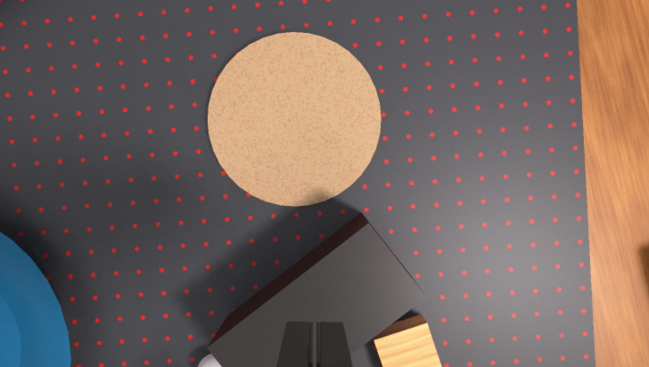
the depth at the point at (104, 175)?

29.5 cm

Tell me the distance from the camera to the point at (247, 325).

24.6 cm

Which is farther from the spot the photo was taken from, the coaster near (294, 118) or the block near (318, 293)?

The coaster

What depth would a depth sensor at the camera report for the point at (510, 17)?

29.1 cm

